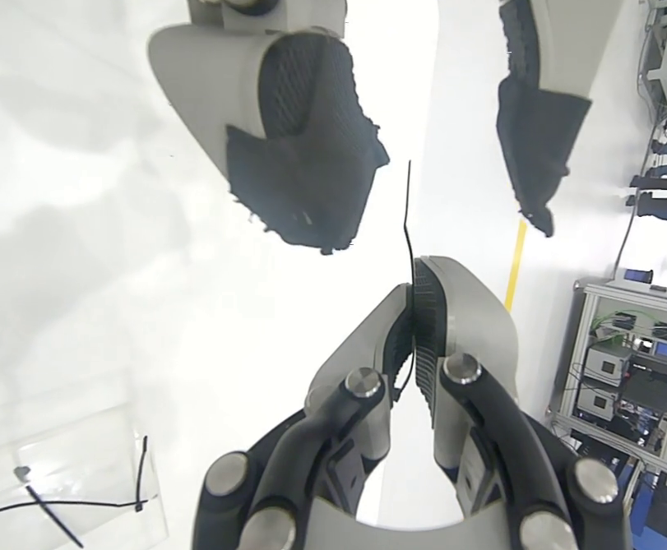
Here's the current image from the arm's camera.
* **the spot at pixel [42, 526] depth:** 0.30 m
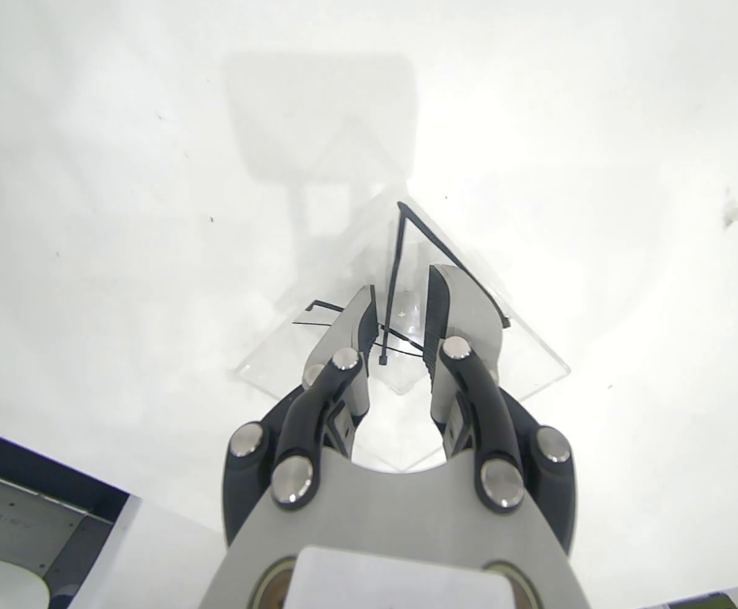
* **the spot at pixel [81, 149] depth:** 0.12 m
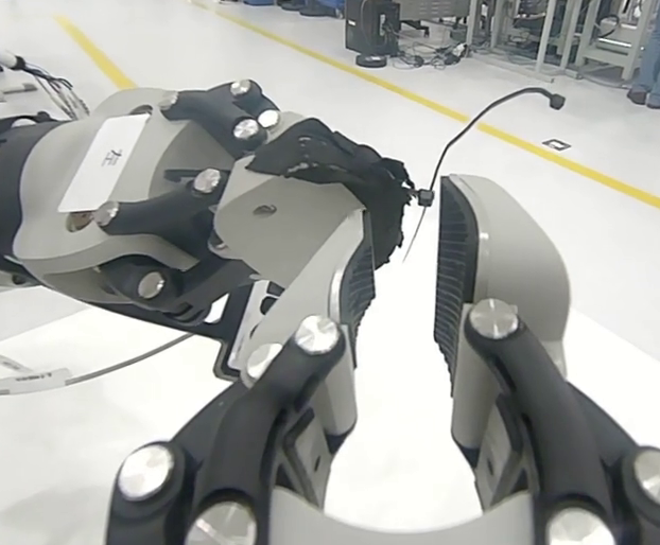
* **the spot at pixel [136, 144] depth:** 0.17 m
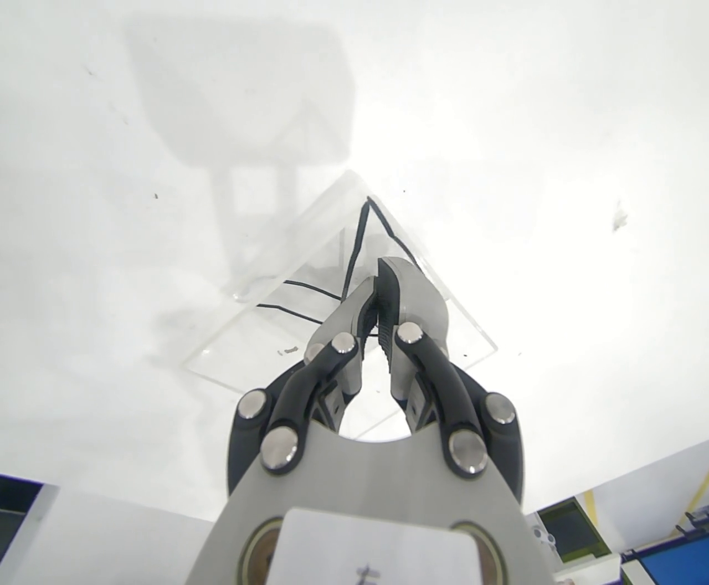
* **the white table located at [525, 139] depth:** 0.11 m
